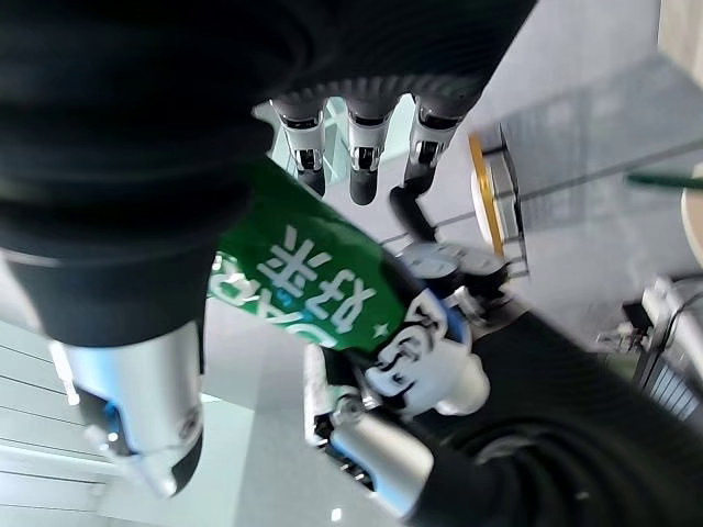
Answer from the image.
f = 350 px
The distance from the surface at (328, 316) to the surface at (151, 457) is 2.4 in.
Comparing the surface at (53, 37) and the surface at (289, 76), the more distant object is the surface at (289, 76).
The surface at (227, 284) has a depth from the camera of 4.2 in.
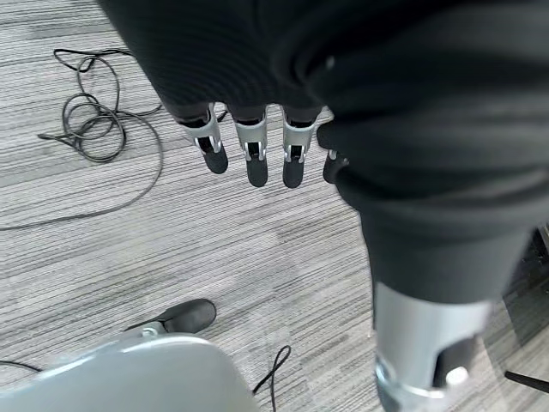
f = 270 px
The distance from the surface at (414, 292) to the surface at (377, 369) is 1.6 in.
Comparing the surface at (404, 374) and the surface at (17, 230), the more distant object is the surface at (17, 230).
The surface at (377, 369) has a depth from the camera of 3.4 in.
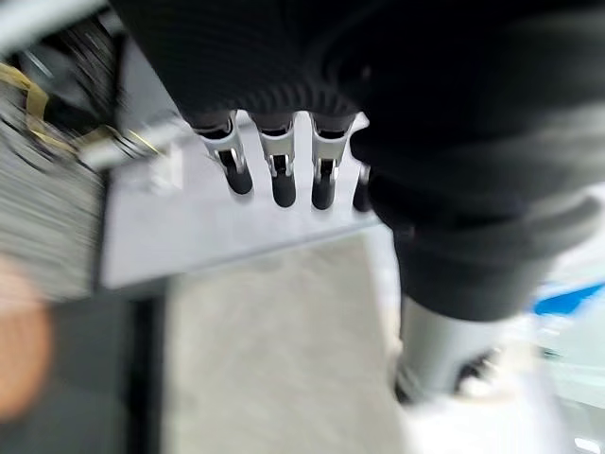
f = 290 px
The distance from the surface at (296, 411) to the surface at (250, 105) is 8.3 in.
Comparing the surface at (296, 411) and the surface at (194, 177), the more distant object is the surface at (194, 177).
The surface at (34, 19) has a depth from the camera of 20.5 in.
